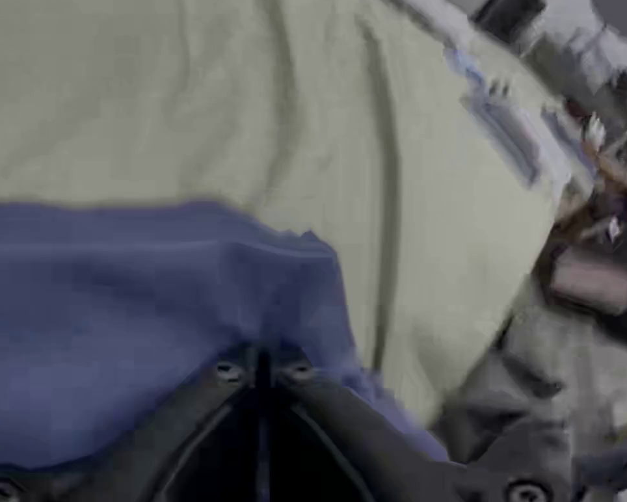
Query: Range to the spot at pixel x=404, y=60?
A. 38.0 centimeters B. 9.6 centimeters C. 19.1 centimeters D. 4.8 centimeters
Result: A
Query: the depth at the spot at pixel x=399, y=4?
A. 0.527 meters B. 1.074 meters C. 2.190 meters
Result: A
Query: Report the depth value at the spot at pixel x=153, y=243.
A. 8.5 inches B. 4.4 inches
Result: B
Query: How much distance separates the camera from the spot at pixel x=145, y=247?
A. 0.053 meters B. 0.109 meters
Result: B
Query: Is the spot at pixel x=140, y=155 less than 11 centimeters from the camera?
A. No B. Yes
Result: A
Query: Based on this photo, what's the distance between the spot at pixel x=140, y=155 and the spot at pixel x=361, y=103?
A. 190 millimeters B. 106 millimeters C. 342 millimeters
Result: A
